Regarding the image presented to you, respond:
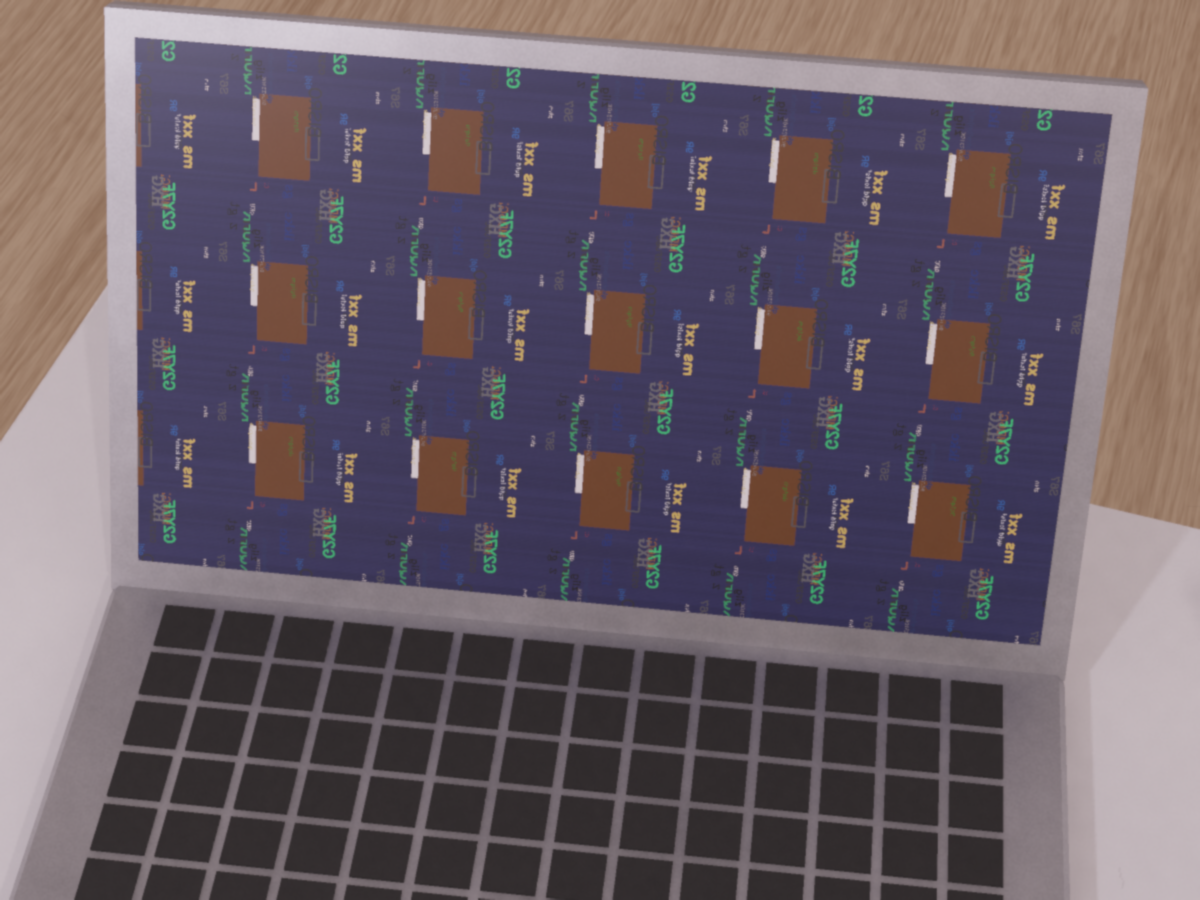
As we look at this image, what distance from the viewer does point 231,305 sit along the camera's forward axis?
719 millimetres

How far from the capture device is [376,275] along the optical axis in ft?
2.332

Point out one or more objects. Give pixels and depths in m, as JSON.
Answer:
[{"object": "laptop", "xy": [586, 468], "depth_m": 0.725}]

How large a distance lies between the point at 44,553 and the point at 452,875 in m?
0.193

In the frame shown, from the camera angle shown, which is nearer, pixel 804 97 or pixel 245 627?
pixel 804 97

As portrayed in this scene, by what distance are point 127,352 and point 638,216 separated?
0.164 metres

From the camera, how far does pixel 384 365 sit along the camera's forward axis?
28.35 inches

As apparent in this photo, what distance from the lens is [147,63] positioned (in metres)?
0.696

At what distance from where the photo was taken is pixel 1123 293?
2256mm

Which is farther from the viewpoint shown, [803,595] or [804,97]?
[803,595]

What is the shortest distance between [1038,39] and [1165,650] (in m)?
1.863

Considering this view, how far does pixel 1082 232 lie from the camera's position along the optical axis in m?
0.686

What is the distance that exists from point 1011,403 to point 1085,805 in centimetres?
12.4

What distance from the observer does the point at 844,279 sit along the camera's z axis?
0.697 metres

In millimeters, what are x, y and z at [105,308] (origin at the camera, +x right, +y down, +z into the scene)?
(-179, -51, 859)

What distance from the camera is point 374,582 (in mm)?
745

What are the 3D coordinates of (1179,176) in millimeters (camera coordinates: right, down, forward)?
(581, -274, 2375)

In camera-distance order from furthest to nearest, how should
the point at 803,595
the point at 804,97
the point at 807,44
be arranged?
the point at 807,44
the point at 803,595
the point at 804,97
